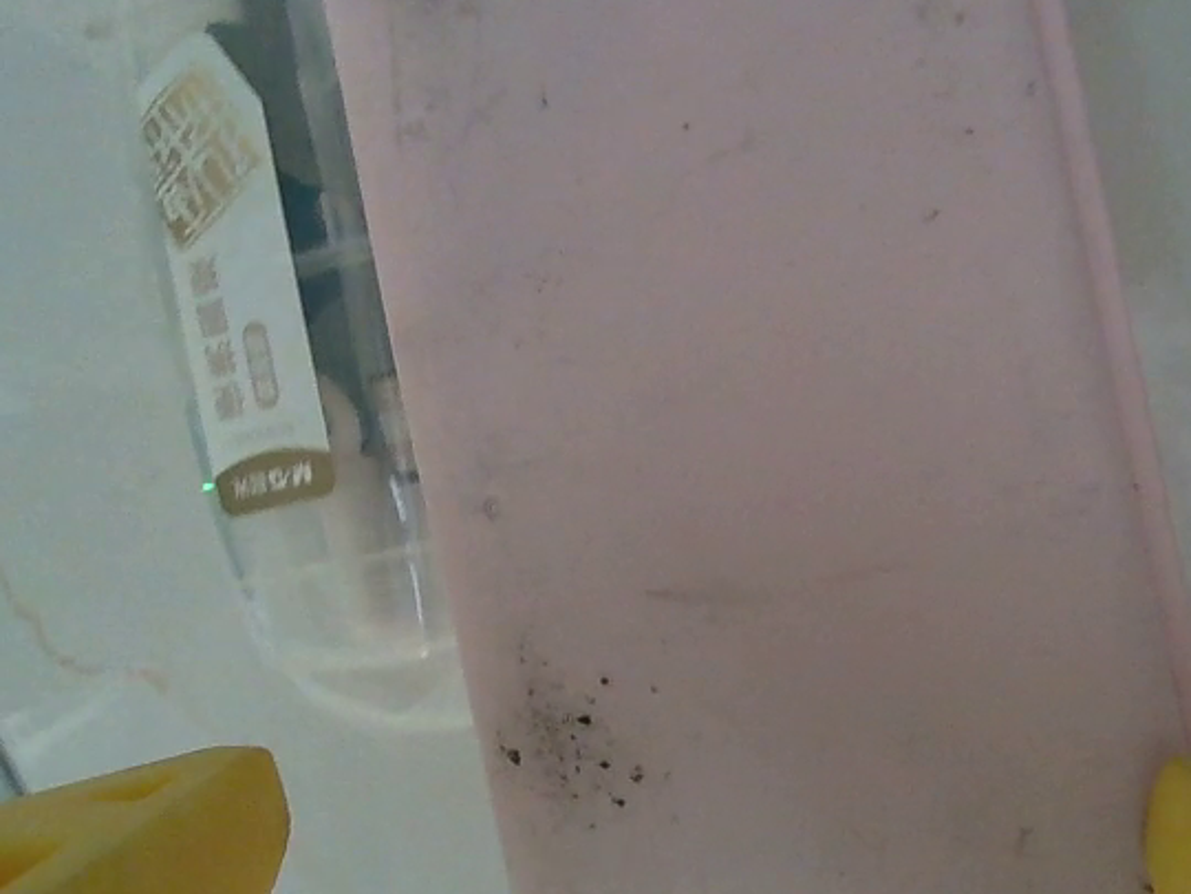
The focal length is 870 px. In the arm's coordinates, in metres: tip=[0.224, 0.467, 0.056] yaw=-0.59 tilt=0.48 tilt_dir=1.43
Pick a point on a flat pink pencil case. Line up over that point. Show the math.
Flat pink pencil case: at (773, 440)
Going straight down, the gripper lands at: (719, 783)
Gap right in the image ≈ 0.006 m
Gap up in the image ≈ 0.038 m
Image right, in the arm's axes = (cos(yaw), sin(yaw)) = (cos(-0.59), sin(-0.59)) = (0.831, -0.556)
Image up, in the arm's axes = (-sin(yaw), cos(yaw)) = (0.556, 0.831)
Move = gap right × image right + gap up × image up = 0.006 × (0.831, -0.556) + 0.038 × (0.556, 0.831) = (0.026, 0.028) m
New position = tip + move = (0.224, 0.467) + (0.026, 0.028) = (0.250, 0.495) m
Distance to move = √(0.026² + 0.028²) = 0.038 m
Already lined up (within 0.02 m)? 0.038 ≥ 0.02, so no
